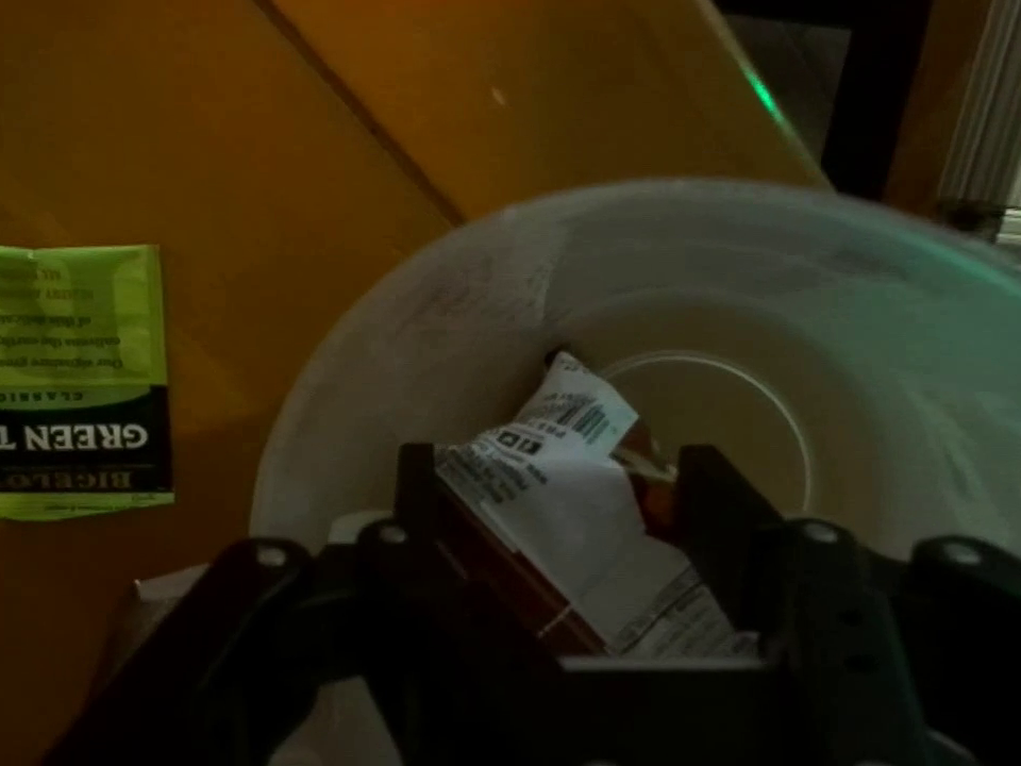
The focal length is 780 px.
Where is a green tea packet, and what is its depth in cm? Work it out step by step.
Location: (23, 373)
Endpoints: (17, 248), (33, 521)
Size in the image = sqrt((33 - 17)^2 + (521 - 248)^2) = 273 px
Real size: about 7.5 cm
Depth = focal length * real size / size in the image = 780 * 7.5 / 273 = 21.4 cm
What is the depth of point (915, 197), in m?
0.34
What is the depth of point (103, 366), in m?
0.21
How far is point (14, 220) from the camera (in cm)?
19.3
